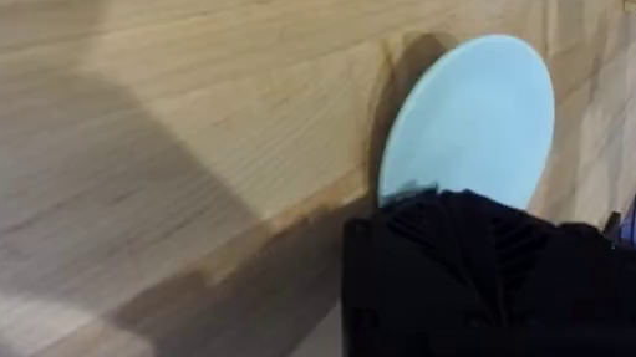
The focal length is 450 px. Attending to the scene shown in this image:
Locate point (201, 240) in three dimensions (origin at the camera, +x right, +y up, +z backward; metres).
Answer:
(-0.033, -0.017, -0.129)

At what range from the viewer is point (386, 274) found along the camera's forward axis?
0.464ft

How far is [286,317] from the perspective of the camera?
161mm

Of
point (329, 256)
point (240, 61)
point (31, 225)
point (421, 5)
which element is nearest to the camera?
point (31, 225)

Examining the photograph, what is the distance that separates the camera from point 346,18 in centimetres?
16.0

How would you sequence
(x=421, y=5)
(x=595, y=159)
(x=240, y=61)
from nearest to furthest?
(x=240, y=61)
(x=421, y=5)
(x=595, y=159)

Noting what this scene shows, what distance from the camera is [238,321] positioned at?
14.4cm

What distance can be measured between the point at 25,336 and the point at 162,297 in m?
0.03

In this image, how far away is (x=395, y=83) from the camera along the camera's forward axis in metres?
0.19

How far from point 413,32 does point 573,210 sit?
36.8 centimetres

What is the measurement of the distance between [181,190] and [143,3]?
0.155 ft

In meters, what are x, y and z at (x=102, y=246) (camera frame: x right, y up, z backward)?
(-0.050, -0.016, -0.109)

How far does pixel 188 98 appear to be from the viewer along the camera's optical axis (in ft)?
0.39

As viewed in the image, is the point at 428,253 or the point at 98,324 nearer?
the point at 98,324

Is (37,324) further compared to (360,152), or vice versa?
(360,152)

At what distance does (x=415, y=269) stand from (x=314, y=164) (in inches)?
1.93

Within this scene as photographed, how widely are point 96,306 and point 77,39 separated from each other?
0.201 ft

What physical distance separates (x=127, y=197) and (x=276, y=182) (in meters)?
0.05

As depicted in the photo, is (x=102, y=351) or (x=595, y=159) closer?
(x=102, y=351)

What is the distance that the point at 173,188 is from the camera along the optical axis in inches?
4.73

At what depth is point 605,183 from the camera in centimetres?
58.8

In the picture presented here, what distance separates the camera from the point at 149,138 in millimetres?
113

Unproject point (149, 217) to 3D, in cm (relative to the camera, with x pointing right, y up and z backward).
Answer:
(-4.2, -1.0, -11.6)
